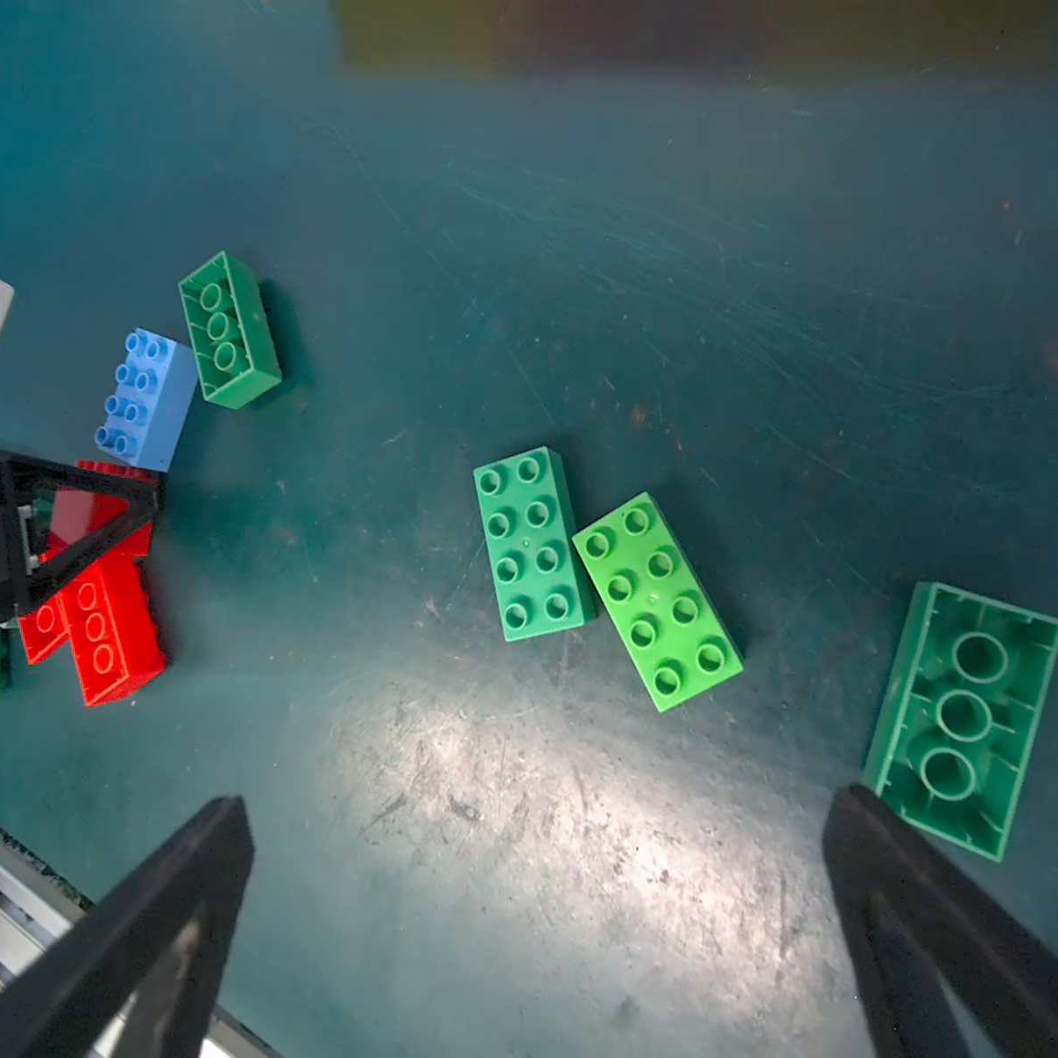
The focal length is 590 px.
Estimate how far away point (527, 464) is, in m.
0.227
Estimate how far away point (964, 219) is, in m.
0.201
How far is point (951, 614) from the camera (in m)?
0.176
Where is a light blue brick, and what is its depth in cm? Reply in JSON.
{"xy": [156, 376], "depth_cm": 30.2}
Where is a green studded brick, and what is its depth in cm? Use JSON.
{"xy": [544, 597], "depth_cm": 22.1}
